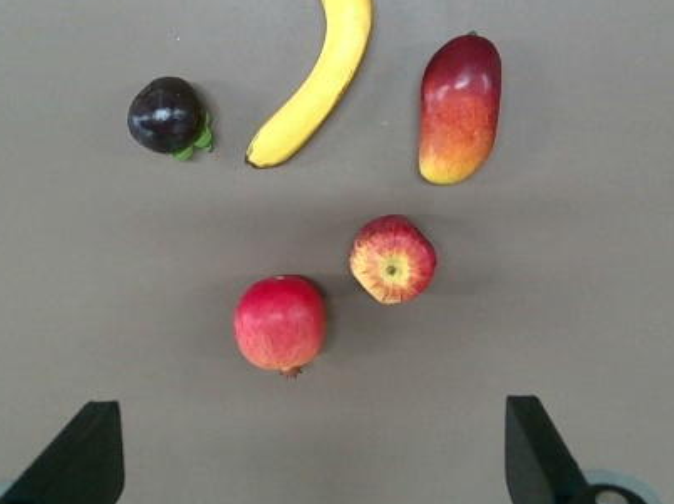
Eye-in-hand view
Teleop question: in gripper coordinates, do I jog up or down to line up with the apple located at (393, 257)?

The gripper should go down.

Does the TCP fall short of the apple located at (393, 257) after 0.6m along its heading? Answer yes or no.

no

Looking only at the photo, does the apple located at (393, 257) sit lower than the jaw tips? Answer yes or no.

No.

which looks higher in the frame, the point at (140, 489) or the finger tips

The finger tips are higher in the frame.

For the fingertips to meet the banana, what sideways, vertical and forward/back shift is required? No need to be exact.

That's 0.04m left, 0.06m up and 0.37m forward.

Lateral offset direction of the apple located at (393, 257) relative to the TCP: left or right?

Easy: right.

